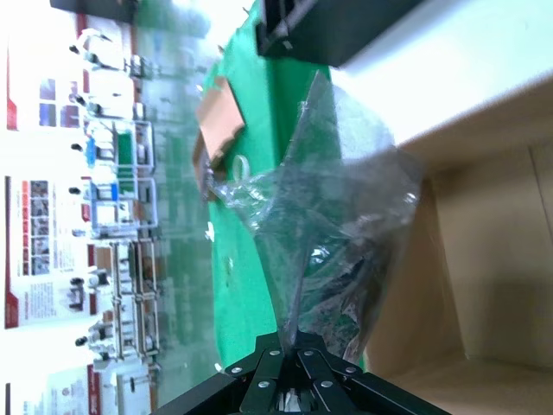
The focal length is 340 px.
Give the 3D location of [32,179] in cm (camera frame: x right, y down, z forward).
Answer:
(-456.5, -50.1, 633.3)

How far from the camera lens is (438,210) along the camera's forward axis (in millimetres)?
441

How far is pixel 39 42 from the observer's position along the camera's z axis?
6.476 metres

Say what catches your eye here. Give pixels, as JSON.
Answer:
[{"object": "graphics card", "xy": [333, 277]}]

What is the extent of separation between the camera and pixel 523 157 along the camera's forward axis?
35.7 centimetres

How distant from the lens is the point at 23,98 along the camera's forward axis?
6.397 meters

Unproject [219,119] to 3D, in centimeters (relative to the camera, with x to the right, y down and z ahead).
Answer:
(-18.4, -28.8, 113.2)

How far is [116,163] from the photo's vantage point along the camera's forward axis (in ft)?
20.133

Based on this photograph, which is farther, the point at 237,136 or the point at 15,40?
the point at 15,40

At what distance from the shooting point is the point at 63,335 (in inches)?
242.70

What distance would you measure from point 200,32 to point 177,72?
3.529ft

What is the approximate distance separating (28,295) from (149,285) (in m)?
2.149

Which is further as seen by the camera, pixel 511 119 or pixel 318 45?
pixel 318 45

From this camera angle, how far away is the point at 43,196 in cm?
636.9

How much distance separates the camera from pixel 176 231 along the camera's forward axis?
17.468 ft

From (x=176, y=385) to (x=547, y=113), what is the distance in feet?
21.256

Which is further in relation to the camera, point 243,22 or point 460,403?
point 243,22

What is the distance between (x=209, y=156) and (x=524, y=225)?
3.260ft
